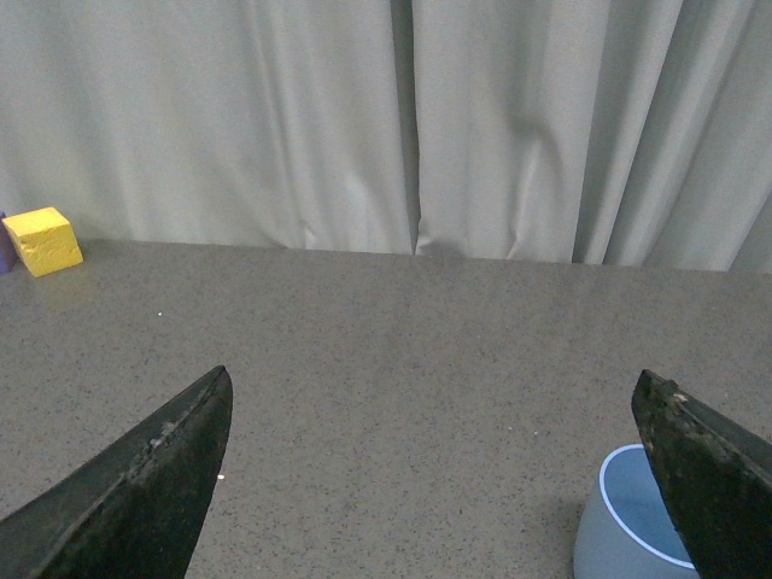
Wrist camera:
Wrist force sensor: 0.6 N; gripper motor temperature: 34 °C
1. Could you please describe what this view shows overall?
A speckled grey-brown surface stretches back to a pale grey curtain. A light blue cup stands at the lower right, partly hidden by one of the dark gripper fingers, and a yellow block sits at the far left beside a sliver of something purple.
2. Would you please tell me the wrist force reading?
0.6 N
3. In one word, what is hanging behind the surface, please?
Curtain
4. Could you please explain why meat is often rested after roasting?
Resting helps the meat hold on to more of its juices when it is sliced.
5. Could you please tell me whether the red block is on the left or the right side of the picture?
On the left, but it's yellow, not red.
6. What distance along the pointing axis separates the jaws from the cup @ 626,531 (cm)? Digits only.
7.8
